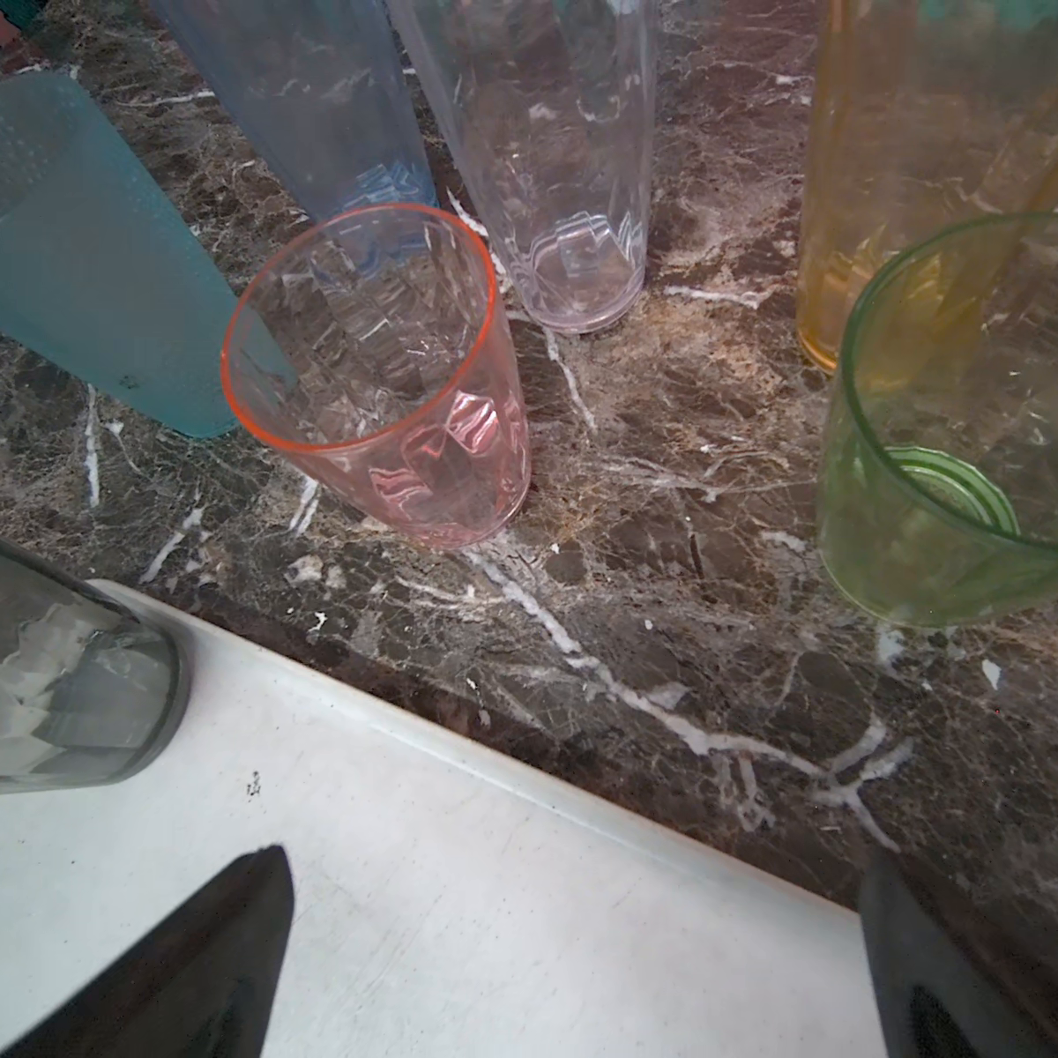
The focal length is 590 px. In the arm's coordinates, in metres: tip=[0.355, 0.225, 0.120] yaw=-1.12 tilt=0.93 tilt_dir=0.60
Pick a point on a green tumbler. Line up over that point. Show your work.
Green tumbler: pixel (1052, 412)
Spot straight below the gripper: (627, 870)
Error right in the picture ≈ 0.133 m
Error up in the picture ≈ 0.112 m
Picture right, in the arm's axes = (cos(yaw), sin(yaw)) = (cos(-1.12), sin(-1.12)) = (0.436, -0.900)
Picture up, in the arm's axes = (-sin(yaw), cos(yaw)) = (0.900, 0.436)
Move = error right × picture right + error up × picture up = 0.133 × (0.436, -0.900) + 0.112 × (0.900, 0.436) = (0.159, -0.071) m
Target = tip + move = (0.355, 0.225) + (0.159, -0.071) = (0.514, 0.154) m
Length of the move = √(0.159² + (-0.071)²) = 0.174 m
Lined up to begin with (within 0.02 m)? 0.174 ≥ 0.02, so no
